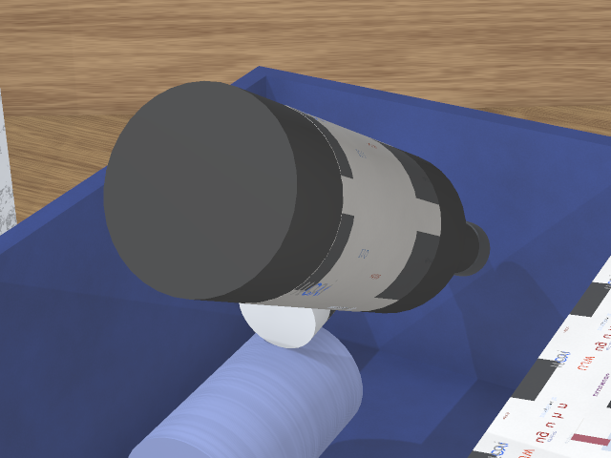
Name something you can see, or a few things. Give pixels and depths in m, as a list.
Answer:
- bottle [280,208]: 0.462 m

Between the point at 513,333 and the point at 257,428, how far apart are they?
22.4 cm

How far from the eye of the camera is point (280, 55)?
3.422 metres

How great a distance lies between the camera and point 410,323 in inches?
32.56

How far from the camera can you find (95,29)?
3375 millimetres

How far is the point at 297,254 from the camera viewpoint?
476 mm

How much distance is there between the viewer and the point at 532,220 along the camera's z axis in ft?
2.477

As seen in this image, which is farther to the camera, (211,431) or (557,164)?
(557,164)

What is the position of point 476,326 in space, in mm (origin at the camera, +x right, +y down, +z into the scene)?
(100, 57, 804)

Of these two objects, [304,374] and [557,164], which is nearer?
[304,374]

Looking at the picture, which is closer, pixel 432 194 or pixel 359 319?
pixel 432 194

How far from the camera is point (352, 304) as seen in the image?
57.2 centimetres

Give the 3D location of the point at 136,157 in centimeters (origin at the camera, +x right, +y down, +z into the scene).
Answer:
(-6.0, -2.5, 48.7)

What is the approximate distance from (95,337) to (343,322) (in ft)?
0.650

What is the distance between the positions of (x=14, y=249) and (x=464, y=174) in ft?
0.860

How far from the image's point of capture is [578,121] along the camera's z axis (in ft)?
11.235

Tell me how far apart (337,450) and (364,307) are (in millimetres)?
192

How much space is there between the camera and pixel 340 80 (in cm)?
345.9
